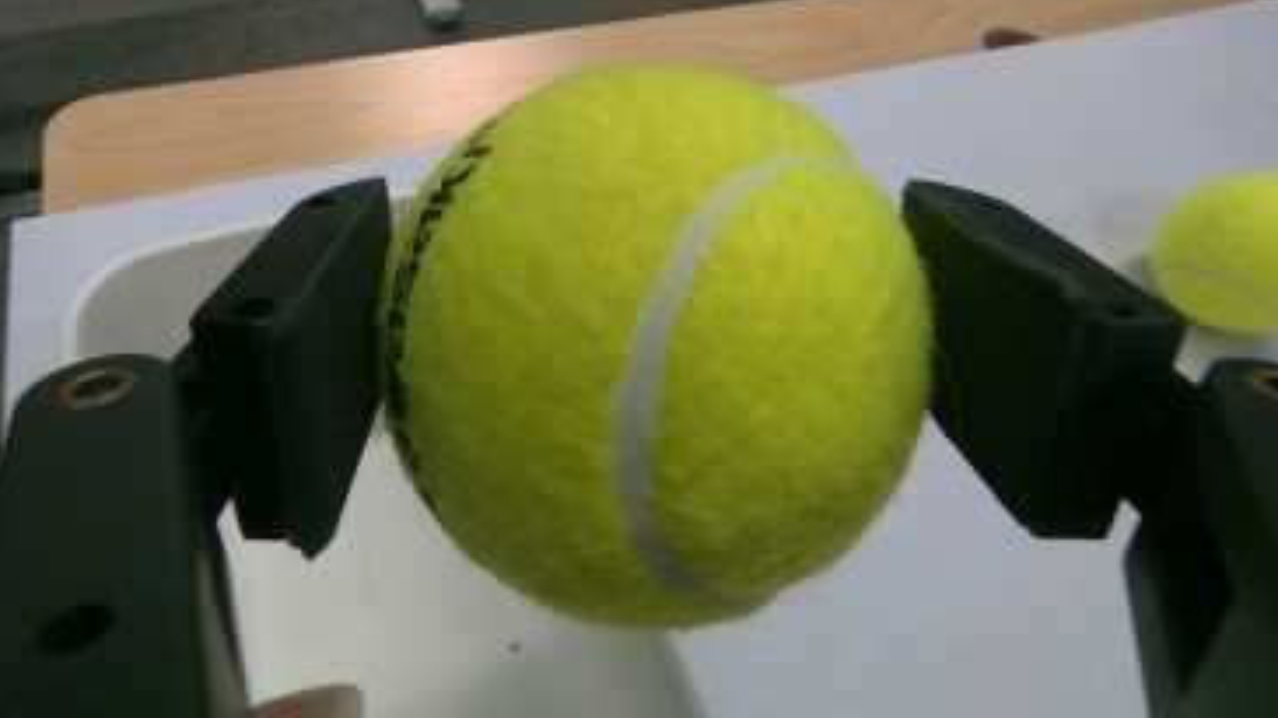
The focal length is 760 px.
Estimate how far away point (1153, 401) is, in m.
0.076
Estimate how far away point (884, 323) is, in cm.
6.9
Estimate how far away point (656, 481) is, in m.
0.062
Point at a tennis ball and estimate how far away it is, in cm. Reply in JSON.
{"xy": [653, 316], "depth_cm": 6.0}
